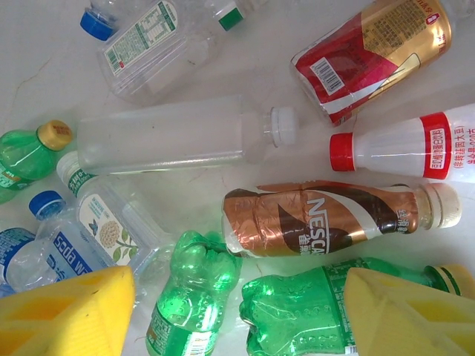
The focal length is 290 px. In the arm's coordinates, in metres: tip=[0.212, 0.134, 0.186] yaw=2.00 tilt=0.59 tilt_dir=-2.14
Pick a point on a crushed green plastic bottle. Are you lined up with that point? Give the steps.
Crushed green plastic bottle: pixel (297, 314)
Spot straight below the gripper: (295, 230)
Error right in the picture ≈ 0.001 m
Error up in the picture ≈ -0.059 m
Picture right, in the arm's axes = (cos(yaw), sin(yaw)) = (cos(2.00), sin(2.00)) = (-0.416, 0.909)
Picture up, in the arm's axes = (-sin(yaw), cos(yaw)) = (-0.909, -0.416)
Move = error right * picture right + error up * picture up = 0.001 * (-0.416, 0.909) + (-0.059) * (-0.909, -0.416) = (0.053, 0.025) m
New position = tip + move = (0.212, 0.134) + (0.053, 0.025) = (0.265, 0.159) m
Length of the move = sqrt(0.053^2 + 0.025^2) = 0.059 m
Lined up (within 0.02 m)? 0.059 >= 0.02, so no
